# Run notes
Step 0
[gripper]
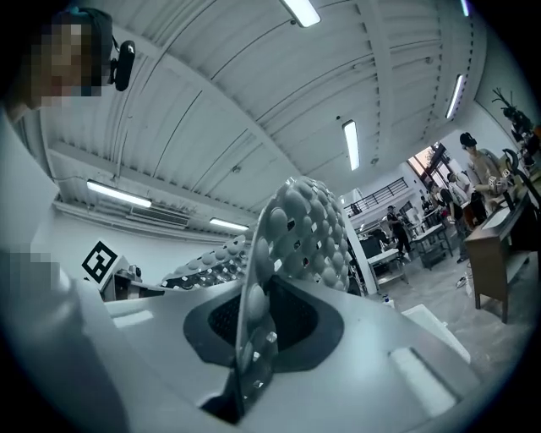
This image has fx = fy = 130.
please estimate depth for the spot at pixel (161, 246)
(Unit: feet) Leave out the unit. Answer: 7.8
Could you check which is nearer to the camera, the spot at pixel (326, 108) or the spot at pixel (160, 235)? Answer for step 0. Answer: spot at pixel (326, 108)
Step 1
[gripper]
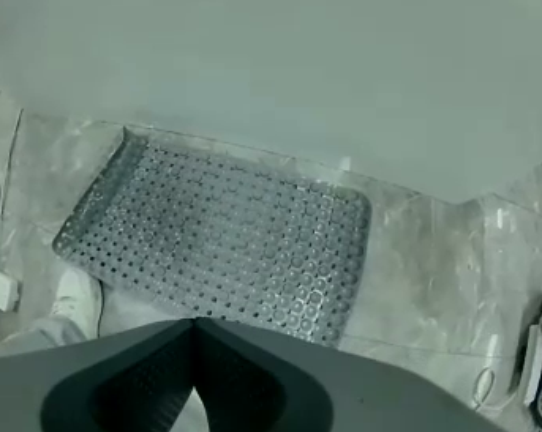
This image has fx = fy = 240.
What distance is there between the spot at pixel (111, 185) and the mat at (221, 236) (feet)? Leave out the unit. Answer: 1.0
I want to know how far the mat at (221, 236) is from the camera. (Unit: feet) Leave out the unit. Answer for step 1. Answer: 1.6
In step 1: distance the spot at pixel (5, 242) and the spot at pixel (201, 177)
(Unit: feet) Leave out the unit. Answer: 2.0
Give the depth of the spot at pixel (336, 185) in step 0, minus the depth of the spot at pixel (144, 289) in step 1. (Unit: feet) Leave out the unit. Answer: 8.3
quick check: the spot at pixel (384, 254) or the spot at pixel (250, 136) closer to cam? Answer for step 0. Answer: spot at pixel (250, 136)
